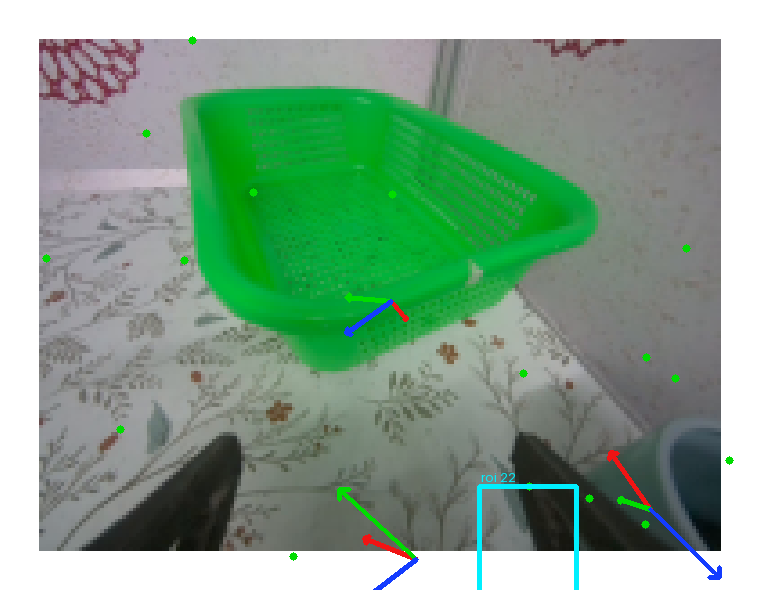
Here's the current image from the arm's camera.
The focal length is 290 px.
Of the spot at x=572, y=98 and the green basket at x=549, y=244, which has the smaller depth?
green basket at x=549, y=244
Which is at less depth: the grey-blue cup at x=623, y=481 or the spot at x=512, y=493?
grey-blue cup at x=623, y=481
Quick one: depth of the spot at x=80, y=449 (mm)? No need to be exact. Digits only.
159
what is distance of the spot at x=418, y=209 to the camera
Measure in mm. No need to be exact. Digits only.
359
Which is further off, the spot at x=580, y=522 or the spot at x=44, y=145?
spot at x=44, y=145
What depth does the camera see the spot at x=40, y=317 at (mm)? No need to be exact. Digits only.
214
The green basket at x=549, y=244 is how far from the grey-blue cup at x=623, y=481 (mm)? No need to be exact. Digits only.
108
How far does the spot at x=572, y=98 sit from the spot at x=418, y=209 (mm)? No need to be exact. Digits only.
177
